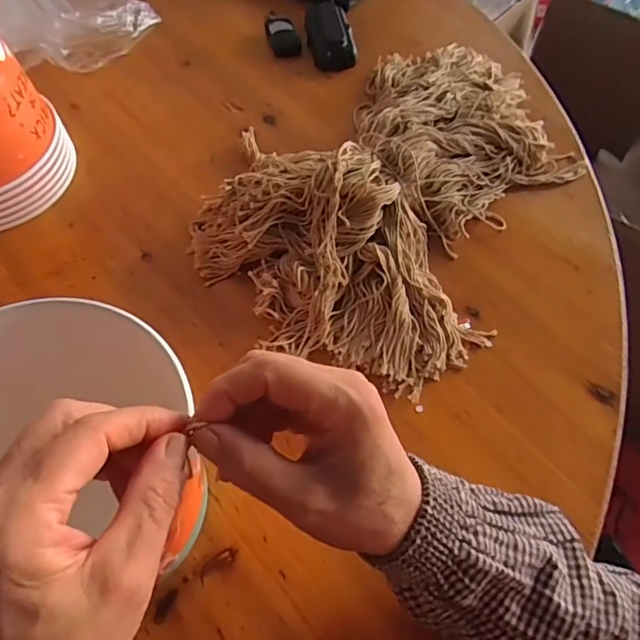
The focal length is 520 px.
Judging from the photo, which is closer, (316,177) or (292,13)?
(316,177)

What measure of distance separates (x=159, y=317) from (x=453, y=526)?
0.980ft

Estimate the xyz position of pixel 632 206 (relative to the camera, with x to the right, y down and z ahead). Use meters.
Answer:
(0.552, -0.200, 0.917)

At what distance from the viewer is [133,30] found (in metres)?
0.579

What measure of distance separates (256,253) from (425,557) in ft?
0.961

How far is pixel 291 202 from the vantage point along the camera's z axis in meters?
0.437

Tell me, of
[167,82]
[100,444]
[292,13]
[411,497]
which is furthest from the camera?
[292,13]

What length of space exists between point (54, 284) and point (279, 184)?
0.215 meters

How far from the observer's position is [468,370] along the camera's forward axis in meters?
0.417

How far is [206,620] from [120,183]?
399 millimetres

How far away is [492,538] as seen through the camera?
0.815 ft

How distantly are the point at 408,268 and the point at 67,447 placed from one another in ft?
1.050

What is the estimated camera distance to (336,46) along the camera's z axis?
1.984 feet

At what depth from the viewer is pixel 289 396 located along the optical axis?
0.685 ft

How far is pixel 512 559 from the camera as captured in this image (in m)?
0.251

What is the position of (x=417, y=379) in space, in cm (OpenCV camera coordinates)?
(7.7, 4.7, 41.1)

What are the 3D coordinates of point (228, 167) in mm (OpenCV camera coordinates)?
(-94, -156, 530)

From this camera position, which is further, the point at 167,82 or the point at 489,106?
the point at 167,82

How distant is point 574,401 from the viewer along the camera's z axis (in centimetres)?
40.3

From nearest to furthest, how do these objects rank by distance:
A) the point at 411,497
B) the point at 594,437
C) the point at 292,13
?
1. the point at 411,497
2. the point at 594,437
3. the point at 292,13

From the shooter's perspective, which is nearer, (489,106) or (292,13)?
(489,106)

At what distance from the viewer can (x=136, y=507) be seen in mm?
188

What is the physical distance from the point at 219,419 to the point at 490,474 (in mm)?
248
